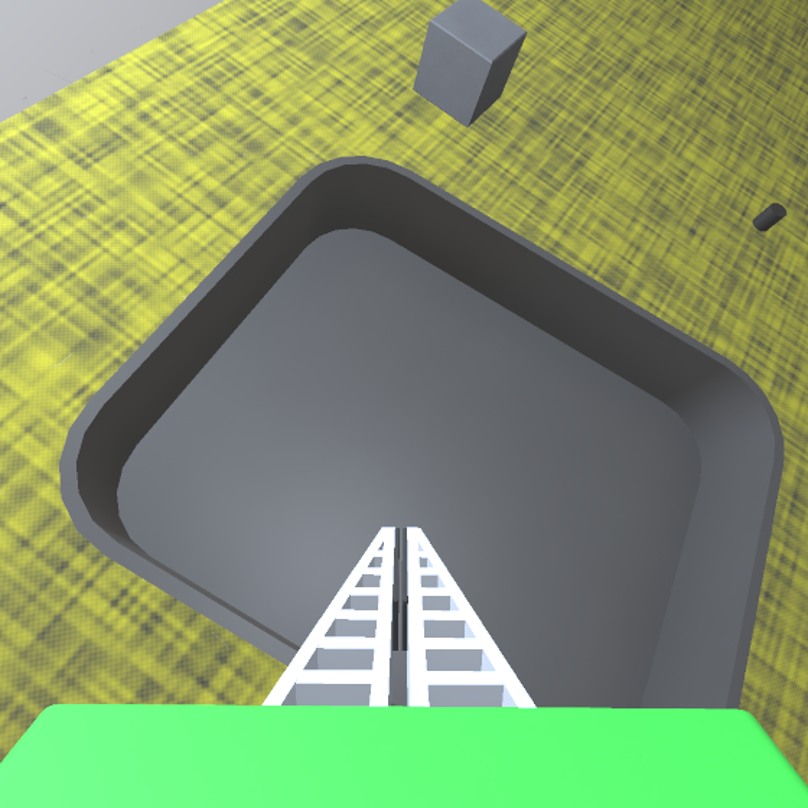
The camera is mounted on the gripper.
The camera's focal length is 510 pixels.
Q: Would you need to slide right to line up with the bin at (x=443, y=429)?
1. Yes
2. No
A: 1
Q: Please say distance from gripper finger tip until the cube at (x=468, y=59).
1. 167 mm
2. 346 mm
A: 2
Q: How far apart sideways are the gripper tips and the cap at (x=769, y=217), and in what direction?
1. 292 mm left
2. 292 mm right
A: 2
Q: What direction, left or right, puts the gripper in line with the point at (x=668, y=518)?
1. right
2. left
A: 1
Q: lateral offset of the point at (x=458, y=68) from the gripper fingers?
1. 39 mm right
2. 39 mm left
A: 1
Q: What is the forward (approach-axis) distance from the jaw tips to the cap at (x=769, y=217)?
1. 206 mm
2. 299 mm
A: 2
